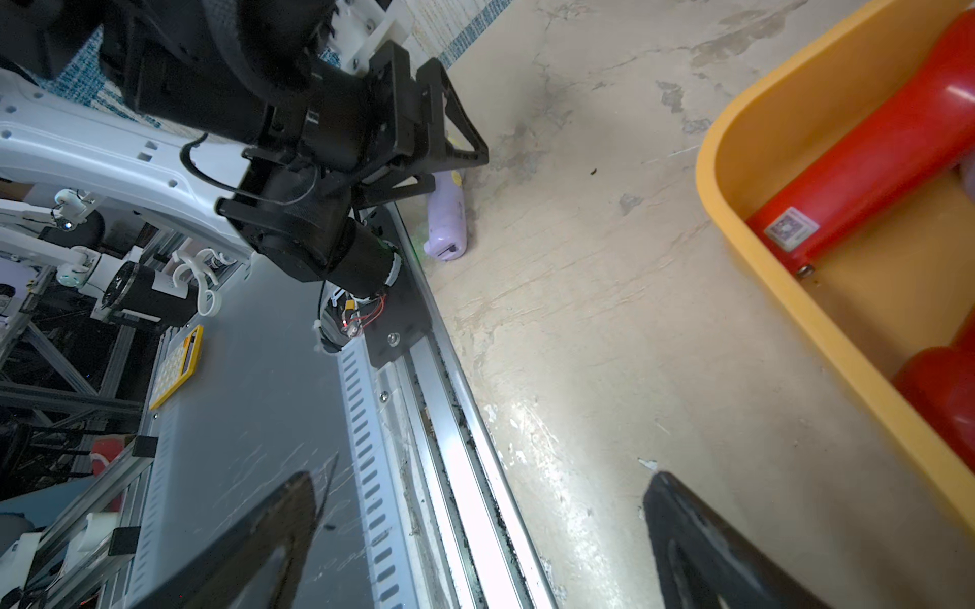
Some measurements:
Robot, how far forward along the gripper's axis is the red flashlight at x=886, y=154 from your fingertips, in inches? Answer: approx. 3.8 in
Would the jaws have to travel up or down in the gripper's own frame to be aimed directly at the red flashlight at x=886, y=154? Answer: up
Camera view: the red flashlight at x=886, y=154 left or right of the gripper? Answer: right
